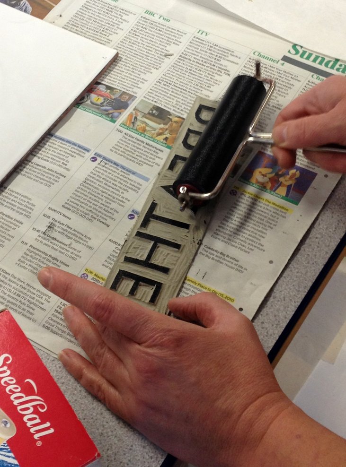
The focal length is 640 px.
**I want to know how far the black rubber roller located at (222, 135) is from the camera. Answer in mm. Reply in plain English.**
From the viewpoint of this photo, the black rubber roller located at (222, 135) is 419 mm away.

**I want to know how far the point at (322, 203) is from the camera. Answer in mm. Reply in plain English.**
From the viewpoint of this photo, the point at (322, 203) is 429 mm away.

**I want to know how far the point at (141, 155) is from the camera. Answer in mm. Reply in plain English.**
From the viewpoint of this photo, the point at (141, 155) is 449 mm away.

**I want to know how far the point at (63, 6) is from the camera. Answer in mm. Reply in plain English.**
From the viewpoint of this photo, the point at (63, 6) is 521 mm away.

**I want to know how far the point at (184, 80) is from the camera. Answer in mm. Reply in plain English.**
From the viewpoint of this photo, the point at (184, 80) is 480 mm away.

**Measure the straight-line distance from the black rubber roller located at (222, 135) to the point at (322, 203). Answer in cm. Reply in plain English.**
From the black rubber roller located at (222, 135) to the point at (322, 203) it is 8.2 cm.

